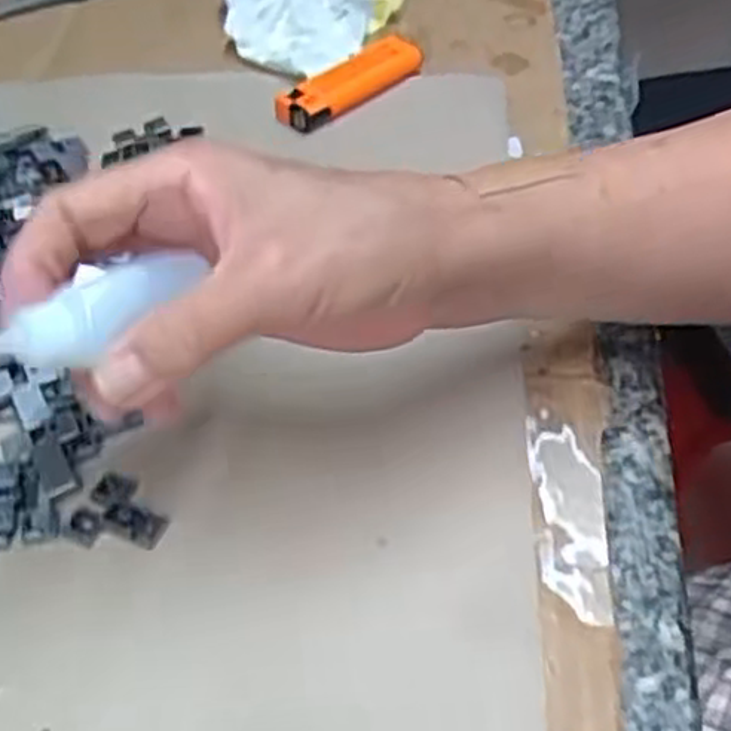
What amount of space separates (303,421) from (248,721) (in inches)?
4.26

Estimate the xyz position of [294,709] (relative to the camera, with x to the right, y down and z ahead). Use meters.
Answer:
(-0.020, 0.098, 0.289)

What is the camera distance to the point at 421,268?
29.0cm

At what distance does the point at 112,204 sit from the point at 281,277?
56 millimetres

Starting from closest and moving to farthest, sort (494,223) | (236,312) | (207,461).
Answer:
1. (236,312)
2. (494,223)
3. (207,461)

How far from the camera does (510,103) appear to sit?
0.498 m

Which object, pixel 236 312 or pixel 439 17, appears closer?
pixel 236 312

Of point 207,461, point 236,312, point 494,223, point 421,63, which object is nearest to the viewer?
point 236,312

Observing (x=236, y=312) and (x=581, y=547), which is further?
(x=581, y=547)

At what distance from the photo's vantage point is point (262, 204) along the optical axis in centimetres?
28.1

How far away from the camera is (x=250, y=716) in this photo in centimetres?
28.8

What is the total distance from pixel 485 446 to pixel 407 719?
102 millimetres

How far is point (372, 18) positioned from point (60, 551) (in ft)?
1.126

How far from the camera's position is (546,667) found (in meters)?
0.297

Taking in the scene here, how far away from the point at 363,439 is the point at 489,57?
0.256 m

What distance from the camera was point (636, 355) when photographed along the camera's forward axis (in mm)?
389

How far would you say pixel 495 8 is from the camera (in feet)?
1.787

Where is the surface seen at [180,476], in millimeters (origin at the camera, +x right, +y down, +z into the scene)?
(-62, 37, 337)

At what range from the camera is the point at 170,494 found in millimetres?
333

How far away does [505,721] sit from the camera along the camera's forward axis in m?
0.287

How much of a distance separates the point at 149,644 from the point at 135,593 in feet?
0.057

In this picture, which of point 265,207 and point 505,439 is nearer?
point 265,207

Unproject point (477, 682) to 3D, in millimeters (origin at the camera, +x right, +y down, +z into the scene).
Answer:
(32, 91, 295)
